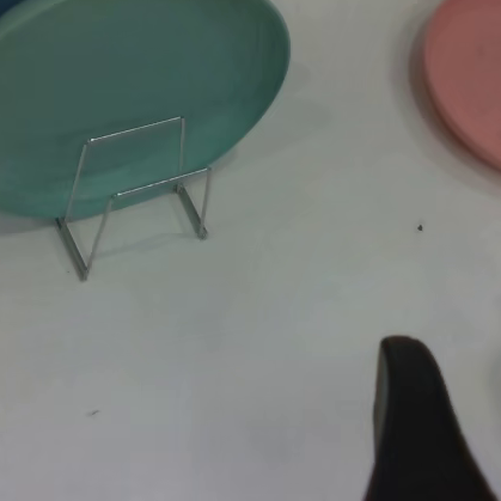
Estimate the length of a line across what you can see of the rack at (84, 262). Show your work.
Actual span ~ 10.8 cm
Edge pixels: (55, 220), (211, 166)
Span in pixels = sqrt((211 - 55)**2 + (220 - 166)**2) = 165 px
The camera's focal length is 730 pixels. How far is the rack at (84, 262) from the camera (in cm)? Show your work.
Depth = focal length * actual span / span in pixels = 730 * 10.8 / 165 = 47.8 cm
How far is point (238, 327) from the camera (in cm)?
47.9
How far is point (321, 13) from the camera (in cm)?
60.3
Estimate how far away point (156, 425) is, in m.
0.44
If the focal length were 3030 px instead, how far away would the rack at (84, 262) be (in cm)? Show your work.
Depth = focal length * actual span / span in pixels = 3030 * 10.8 / 165 = 198.3 cm
